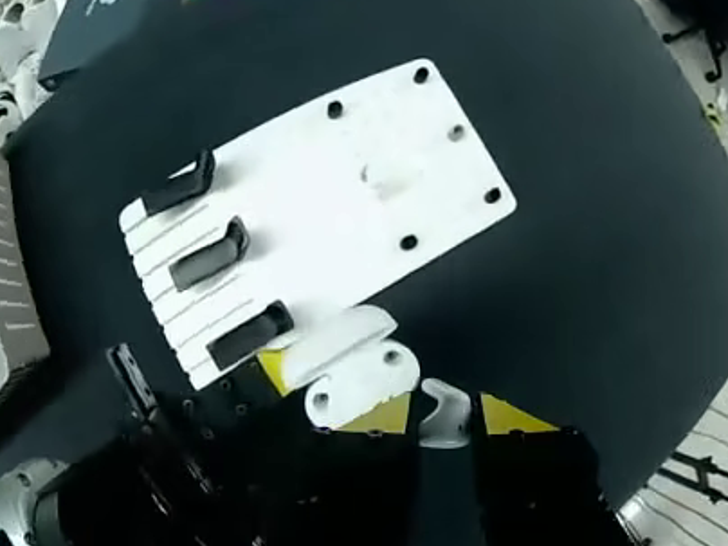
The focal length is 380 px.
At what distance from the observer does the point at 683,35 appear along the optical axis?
115.1 centimetres

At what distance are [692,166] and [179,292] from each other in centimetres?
56.7

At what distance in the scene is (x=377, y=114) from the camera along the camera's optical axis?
0.288 meters

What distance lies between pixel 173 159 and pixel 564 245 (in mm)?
348

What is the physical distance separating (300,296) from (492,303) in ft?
0.500

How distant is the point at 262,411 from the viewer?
0.149m

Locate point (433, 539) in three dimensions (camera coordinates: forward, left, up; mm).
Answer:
(279, -48, -243)

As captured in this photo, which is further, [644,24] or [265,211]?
[644,24]

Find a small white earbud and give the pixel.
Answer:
(444, 409)

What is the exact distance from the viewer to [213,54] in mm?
289

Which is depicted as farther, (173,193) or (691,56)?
(691,56)

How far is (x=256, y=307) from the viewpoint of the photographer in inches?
10.81

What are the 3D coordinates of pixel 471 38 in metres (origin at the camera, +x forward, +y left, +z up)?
(0.308, -0.094, 0.229)

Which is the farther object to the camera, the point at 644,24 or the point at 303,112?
the point at 644,24

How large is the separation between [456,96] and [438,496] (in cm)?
35.1

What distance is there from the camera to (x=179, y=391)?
0.890ft

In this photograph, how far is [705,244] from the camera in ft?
1.057

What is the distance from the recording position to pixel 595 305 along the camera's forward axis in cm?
30.3
